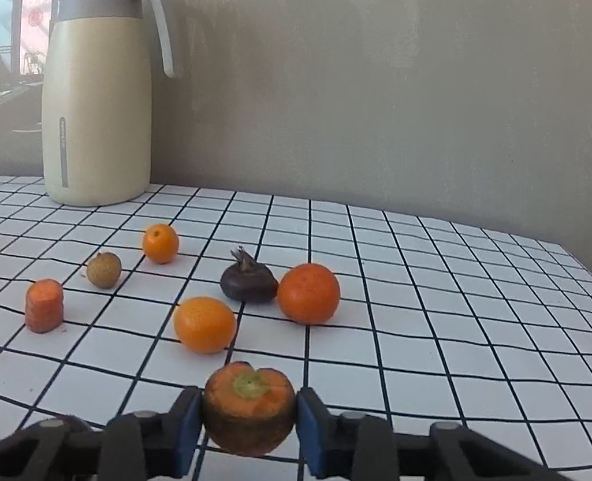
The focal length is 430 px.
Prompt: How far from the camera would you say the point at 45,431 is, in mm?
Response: 75 mm.

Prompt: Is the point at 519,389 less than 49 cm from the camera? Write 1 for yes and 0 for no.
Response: 1

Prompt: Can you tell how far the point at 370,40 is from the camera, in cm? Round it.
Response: 50 cm.

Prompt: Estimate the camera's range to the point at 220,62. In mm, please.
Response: 521 mm.

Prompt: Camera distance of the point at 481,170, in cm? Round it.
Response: 56 cm.

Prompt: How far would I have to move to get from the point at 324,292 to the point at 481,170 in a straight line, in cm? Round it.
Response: 39 cm.

